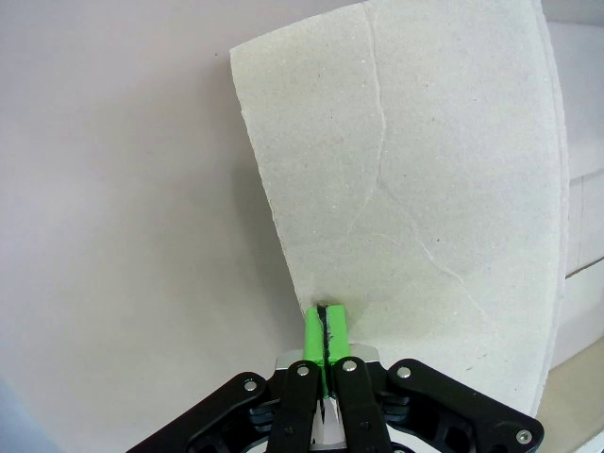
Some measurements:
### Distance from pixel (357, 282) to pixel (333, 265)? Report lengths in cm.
Approximately 1.3 cm.

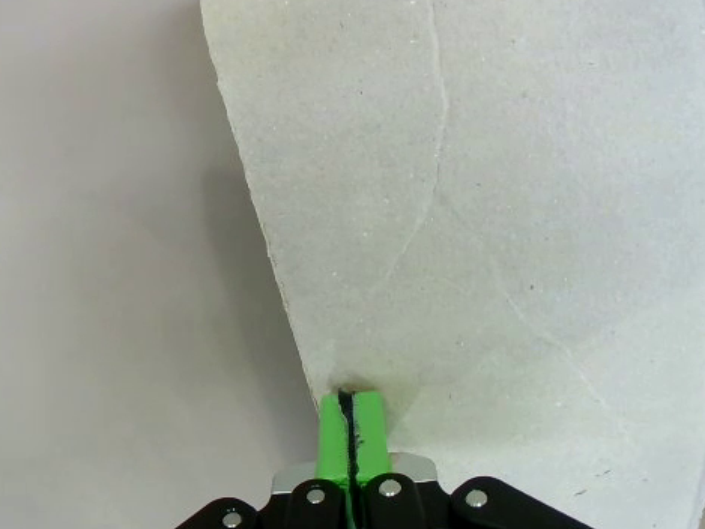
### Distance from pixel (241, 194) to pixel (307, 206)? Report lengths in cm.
Approximately 6.4 cm.

